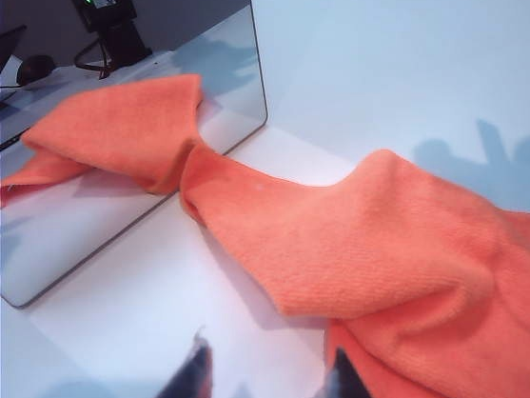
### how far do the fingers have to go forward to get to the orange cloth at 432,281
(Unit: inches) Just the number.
4.3

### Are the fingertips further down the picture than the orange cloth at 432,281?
yes

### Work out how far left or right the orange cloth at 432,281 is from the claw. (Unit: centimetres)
7.0 right

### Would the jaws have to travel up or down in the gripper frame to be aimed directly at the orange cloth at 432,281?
down

